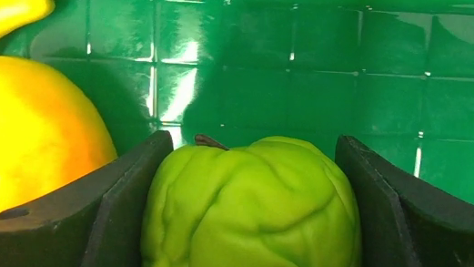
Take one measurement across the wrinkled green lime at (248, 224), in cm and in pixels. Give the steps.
True span ≈ 5.5 cm
Endpoints: (142, 224), (359, 224)
Span in the image = 359 - 142 = 217 px
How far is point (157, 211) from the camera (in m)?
0.099
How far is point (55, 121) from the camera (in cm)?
12.9
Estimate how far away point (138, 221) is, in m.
0.101
